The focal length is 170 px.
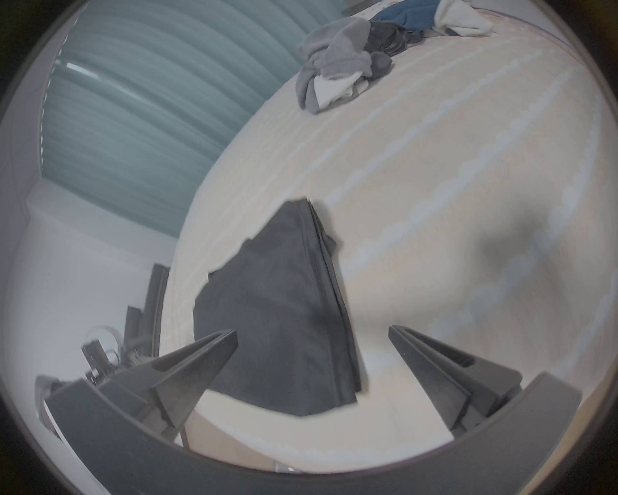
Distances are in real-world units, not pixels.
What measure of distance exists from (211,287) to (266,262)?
146 millimetres

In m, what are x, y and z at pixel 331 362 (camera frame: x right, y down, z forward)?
(0.017, 0.087, 0.112)

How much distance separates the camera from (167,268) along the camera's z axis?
6.180 ft

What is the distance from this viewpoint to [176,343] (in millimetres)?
429

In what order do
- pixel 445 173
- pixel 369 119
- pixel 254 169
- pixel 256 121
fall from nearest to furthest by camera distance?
pixel 445 173, pixel 369 119, pixel 254 169, pixel 256 121

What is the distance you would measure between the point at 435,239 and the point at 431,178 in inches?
2.16

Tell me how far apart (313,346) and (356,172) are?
17.8 centimetres

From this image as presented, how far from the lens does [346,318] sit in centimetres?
12.6

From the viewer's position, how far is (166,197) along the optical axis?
1550mm

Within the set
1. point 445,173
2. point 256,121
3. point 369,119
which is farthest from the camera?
point 256,121

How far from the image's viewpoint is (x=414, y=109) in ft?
0.469

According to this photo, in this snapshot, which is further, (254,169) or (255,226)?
(254,169)

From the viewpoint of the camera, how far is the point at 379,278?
0.404ft

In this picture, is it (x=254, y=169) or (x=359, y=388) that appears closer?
(x=359, y=388)

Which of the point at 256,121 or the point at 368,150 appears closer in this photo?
the point at 368,150

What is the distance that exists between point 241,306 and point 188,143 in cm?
176.6

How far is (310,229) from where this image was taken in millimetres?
163

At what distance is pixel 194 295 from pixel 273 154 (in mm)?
418

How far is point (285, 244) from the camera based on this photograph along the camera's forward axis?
0.180m

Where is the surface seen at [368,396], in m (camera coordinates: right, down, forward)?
(0.043, 0.108, 0.093)

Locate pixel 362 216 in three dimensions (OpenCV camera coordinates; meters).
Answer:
(0.051, -0.029, 0.151)

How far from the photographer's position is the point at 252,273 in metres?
0.201

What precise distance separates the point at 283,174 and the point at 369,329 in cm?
26.5
